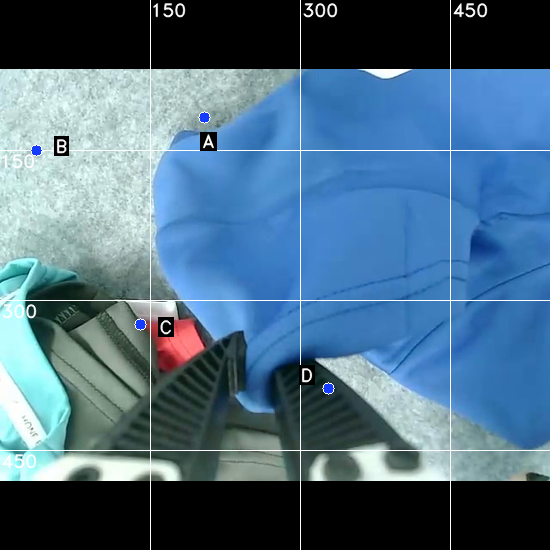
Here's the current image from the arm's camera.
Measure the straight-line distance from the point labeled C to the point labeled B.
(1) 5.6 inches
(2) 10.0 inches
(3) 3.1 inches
(1)
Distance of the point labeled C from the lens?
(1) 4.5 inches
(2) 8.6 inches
(2)
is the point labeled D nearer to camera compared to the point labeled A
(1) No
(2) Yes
(2)
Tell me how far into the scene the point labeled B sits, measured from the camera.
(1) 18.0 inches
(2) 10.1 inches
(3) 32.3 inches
(2)
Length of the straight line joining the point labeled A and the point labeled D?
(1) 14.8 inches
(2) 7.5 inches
(2)
